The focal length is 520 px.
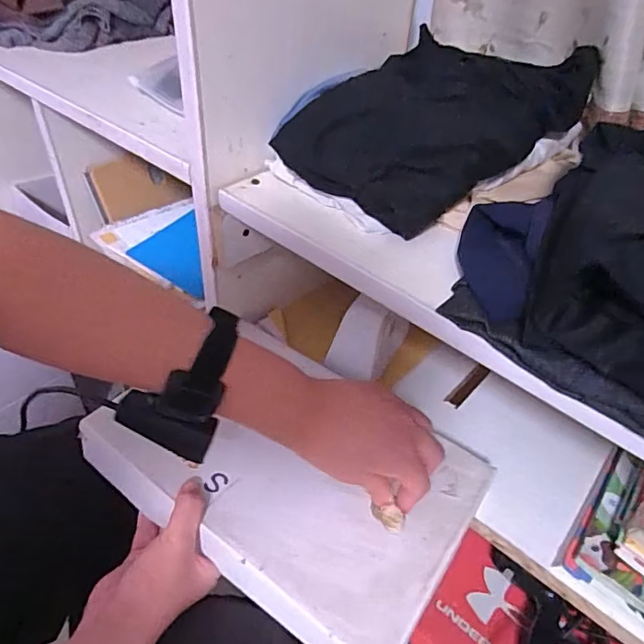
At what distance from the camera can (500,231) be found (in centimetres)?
38.9

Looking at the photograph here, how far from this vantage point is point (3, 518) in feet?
1.39

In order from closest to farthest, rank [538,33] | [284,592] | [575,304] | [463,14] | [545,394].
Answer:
[575,304] < [545,394] < [284,592] < [538,33] < [463,14]

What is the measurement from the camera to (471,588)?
0.79 meters

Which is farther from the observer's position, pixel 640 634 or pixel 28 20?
pixel 28 20

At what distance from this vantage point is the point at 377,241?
0.43 m

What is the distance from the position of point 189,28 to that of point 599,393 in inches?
15.27

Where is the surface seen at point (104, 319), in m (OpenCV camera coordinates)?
(-0.128, -0.001, 0.304)

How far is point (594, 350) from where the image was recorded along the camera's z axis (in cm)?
28.1

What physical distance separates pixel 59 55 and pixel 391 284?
593 millimetres

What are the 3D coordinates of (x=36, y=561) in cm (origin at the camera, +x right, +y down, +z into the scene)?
(-22.6, 18.9, 40.8)

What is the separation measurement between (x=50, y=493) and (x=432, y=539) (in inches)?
12.81

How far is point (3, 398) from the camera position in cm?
81.0

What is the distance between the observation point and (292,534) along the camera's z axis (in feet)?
1.32

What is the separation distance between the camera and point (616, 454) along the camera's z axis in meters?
0.52

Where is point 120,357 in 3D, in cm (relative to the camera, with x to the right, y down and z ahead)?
(-12.2, 2.1, 31.2)

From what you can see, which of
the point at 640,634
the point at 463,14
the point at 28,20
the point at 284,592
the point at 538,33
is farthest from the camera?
the point at 28,20

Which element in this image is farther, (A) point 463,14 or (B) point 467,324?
(A) point 463,14

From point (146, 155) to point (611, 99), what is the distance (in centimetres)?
43.2

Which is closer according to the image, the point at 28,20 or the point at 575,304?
the point at 575,304

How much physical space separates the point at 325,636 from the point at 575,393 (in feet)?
0.76

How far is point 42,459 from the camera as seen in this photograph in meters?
0.46

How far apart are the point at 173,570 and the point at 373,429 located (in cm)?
17.0
